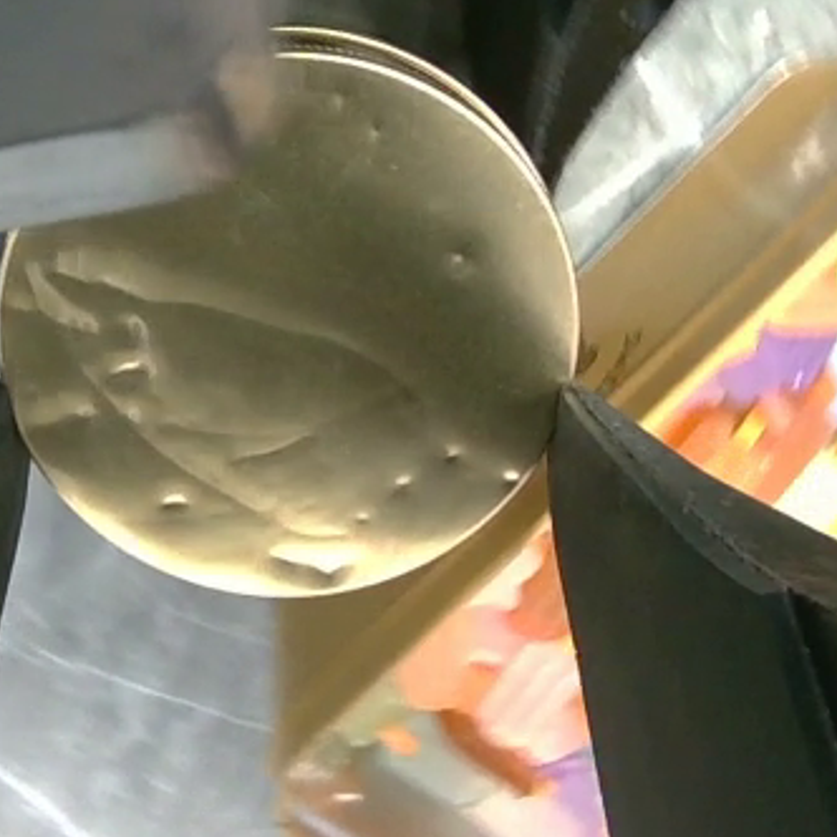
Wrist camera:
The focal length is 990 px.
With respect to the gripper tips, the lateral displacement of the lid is 0.1cm to the right.
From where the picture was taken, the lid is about 13.6cm away.
